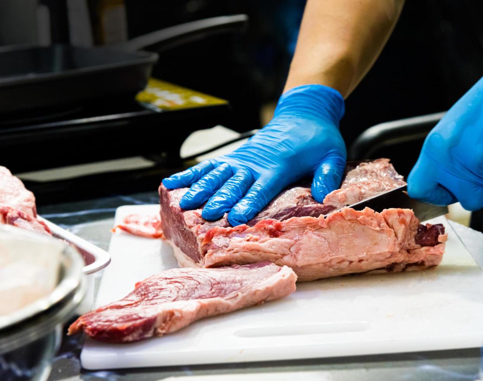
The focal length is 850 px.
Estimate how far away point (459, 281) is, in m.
0.738
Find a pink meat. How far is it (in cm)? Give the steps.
Location: (281, 211)
Edge pixels: (165, 236), (441, 226)
Span in the image = √((441 − 165)² + (236 − 226)²) = 276 px
Real span ≈ 25.3 cm
Distance = focal length × real span ÷ span in the image = 850 × 25.3 ÷ 276 = 77.9 cm
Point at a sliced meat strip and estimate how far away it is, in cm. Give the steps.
Location: (184, 299)
Edge pixels: (68, 330), (293, 272)
Span in the image = √((293 − 68)² + (330 − 272)²) = 232 px
Real span ≈ 18.4 cm
Distance = focal length × real span ÷ span in the image = 850 × 18.4 ÷ 232 = 67.4 cm
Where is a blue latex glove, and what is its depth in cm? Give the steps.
Location: (273, 158)
Edge pixels: (186, 209), (342, 113)
Span in the image = √((342 − 186)² + (209 − 113)²) = 183 px
Real span ≈ 18.0 cm
Distance = focal length × real span ÷ span in the image = 850 × 18.0 ÷ 183 = 83.6 cm
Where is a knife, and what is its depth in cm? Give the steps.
Location: (401, 203)
Edge pixels: (349, 205), (447, 210)
Span in the image = √((447 − 349)² + (210 − 205)²) = 98 px
Real span ≈ 9.0 cm
Distance = focal length × real span ÷ span in the image = 850 × 9.0 ÷ 98 = 78.1 cm
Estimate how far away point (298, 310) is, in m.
0.691
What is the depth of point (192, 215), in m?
0.762
